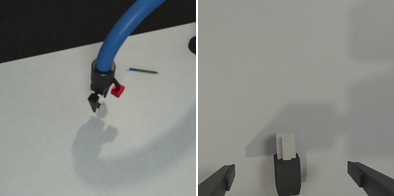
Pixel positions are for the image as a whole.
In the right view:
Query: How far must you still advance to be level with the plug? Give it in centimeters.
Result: Around 0.6 cm.
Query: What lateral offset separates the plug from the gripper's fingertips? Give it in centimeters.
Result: Left by 0.2 cm.
